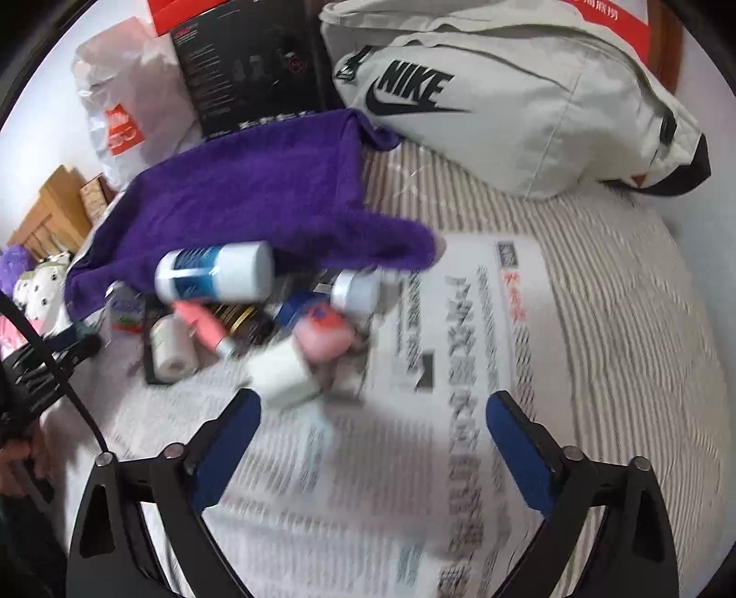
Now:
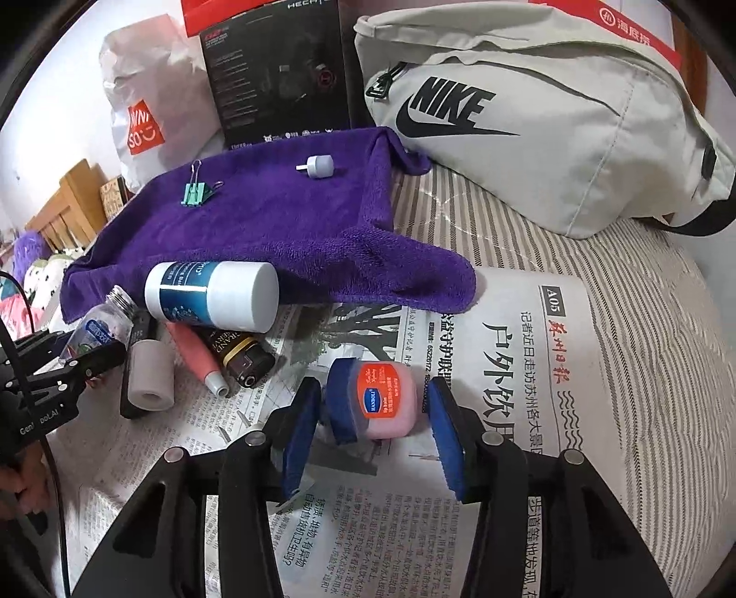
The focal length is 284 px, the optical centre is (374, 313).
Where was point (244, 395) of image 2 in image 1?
[253, 353]
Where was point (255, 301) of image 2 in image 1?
[255, 276]
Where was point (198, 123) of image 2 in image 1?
[176, 117]
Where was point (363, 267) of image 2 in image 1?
[341, 239]
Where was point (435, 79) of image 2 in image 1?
[399, 62]
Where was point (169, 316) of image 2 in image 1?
[178, 298]
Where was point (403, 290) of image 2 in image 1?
[377, 255]
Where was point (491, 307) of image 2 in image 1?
[451, 263]
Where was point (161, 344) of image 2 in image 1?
[177, 321]
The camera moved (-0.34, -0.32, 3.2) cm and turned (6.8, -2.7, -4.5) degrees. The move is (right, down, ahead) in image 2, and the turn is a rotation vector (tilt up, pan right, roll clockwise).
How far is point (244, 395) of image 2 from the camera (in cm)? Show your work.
Same point in image 1: (253, 353)
Lens distortion: too large to triangulate
Depth ≈ 12.8 cm
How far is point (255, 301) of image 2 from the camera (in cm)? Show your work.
Same point in image 1: (255, 276)
Lens distortion: too large to triangulate
Depth ≈ 12.1 cm
